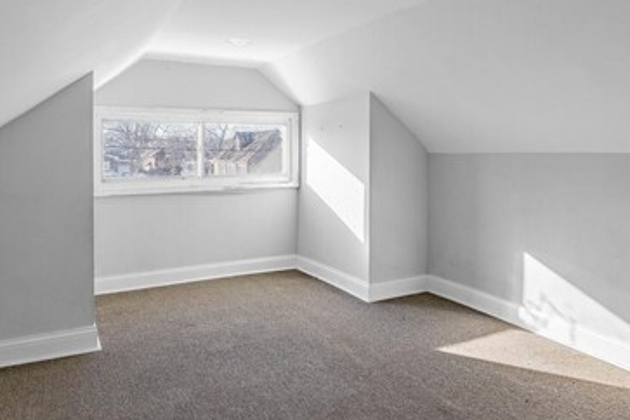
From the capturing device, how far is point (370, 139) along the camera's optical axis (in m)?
4.07

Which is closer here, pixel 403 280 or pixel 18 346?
pixel 18 346

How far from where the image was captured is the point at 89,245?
3057 mm

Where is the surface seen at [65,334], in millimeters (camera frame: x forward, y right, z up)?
(3045, -1466, -720)

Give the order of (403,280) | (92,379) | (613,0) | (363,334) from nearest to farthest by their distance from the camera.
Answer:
(613,0) < (92,379) < (363,334) < (403,280)

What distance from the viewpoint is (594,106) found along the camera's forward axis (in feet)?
9.00

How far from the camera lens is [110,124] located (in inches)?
171

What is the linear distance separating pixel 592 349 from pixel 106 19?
318cm

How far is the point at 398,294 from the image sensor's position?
171 inches

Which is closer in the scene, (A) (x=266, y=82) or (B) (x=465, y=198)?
(B) (x=465, y=198)

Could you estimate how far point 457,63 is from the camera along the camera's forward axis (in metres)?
3.05

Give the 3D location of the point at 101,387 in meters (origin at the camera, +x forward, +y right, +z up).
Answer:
(2.68, -1.09, -0.90)

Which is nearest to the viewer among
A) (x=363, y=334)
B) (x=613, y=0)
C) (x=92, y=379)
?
(x=613, y=0)

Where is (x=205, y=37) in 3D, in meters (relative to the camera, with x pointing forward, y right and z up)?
(3.55, -0.77, 1.22)

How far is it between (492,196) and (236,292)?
218 cm

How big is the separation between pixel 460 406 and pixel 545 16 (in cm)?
187

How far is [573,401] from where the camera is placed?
8.69 ft

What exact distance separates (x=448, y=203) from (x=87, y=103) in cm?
278

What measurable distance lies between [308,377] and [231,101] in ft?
9.16

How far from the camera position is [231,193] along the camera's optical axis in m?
4.84

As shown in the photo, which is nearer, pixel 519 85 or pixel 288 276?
pixel 519 85

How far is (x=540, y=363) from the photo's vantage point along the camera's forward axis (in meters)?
3.09

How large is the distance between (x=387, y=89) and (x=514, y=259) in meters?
1.51
